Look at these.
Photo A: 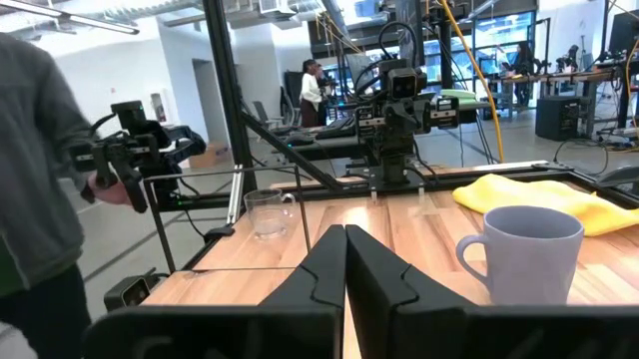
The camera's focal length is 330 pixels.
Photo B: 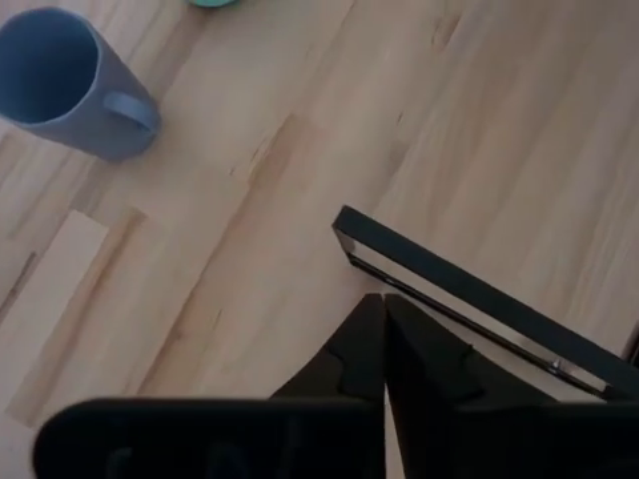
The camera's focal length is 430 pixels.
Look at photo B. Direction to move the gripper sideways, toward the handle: left.
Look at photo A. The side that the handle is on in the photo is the right.
